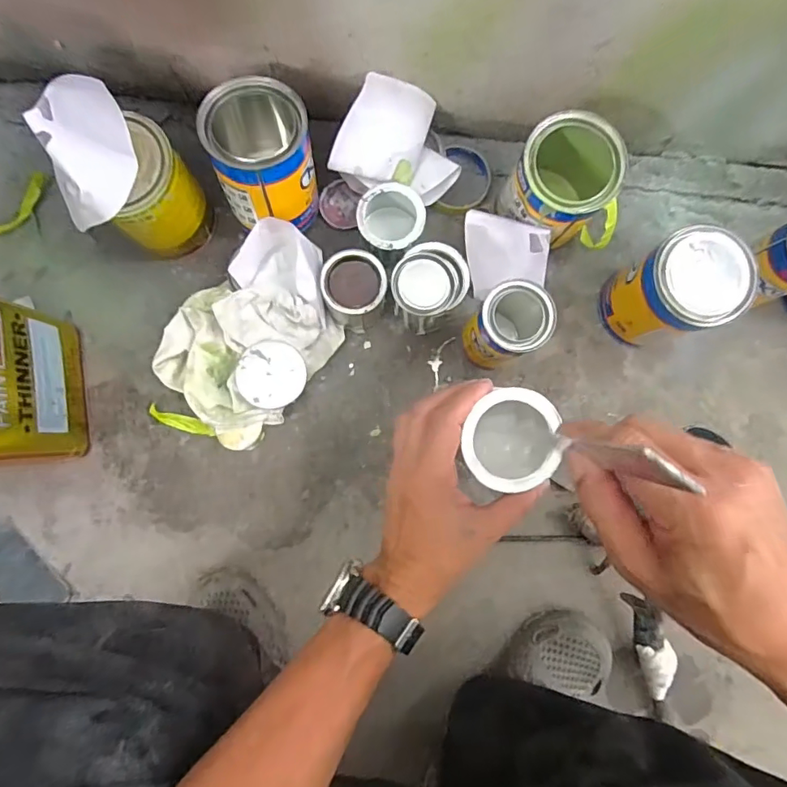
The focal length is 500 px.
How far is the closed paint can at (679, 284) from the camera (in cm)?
57.5
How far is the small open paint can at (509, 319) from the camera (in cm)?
56.5
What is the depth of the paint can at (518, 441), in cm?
40.6
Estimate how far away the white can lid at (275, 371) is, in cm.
58.3
